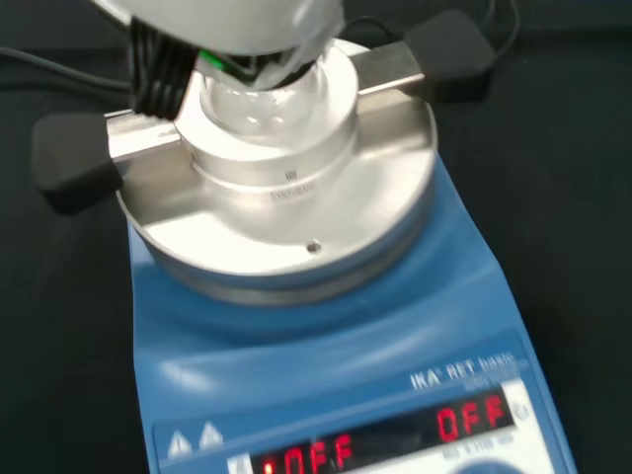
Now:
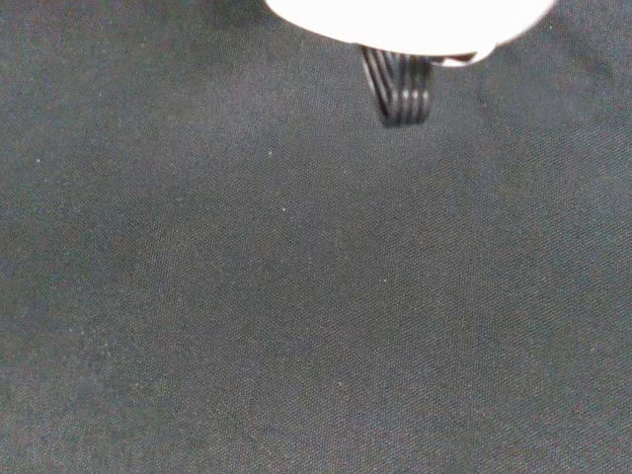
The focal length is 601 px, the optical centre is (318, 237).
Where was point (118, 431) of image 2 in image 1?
out of view
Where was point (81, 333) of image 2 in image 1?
out of view
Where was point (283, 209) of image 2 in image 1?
out of view
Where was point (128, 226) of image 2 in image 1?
out of view
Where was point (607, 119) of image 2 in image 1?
out of view
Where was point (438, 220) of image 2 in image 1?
out of view
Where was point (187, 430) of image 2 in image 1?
out of view
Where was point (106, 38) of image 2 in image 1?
out of view
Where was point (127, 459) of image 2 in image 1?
out of view
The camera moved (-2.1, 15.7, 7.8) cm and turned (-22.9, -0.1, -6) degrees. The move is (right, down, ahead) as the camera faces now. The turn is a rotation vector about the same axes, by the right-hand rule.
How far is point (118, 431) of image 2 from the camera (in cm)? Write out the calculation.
Same point in image 1: out of view, so can't triangulate
Estimated depth ≈ 17.4 cm
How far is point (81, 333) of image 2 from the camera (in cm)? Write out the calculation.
Same point in image 1: out of view, so can't triangulate
Estimated depth ≈ 18.0 cm
